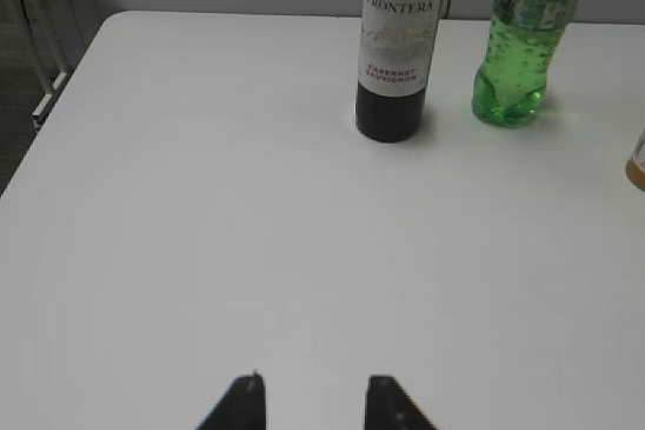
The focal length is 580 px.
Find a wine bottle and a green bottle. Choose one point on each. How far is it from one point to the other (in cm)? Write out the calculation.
Wine bottle: pixel (396, 71), depth ~ 49.7 cm
Green bottle: pixel (516, 65), depth ~ 52.0 cm
Offset in the image plane ~ 11.1 cm
Depth offset = 52.0 - 49.7 = 2.3 cm
Straight-line distance = sqrt(offset in the image plane**2 + depth offset**2) = sqrt(11.1**2 + 2.3**2) = 11.3 cm
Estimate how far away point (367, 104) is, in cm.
53.2
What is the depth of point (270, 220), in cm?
48.7
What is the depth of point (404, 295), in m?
0.432
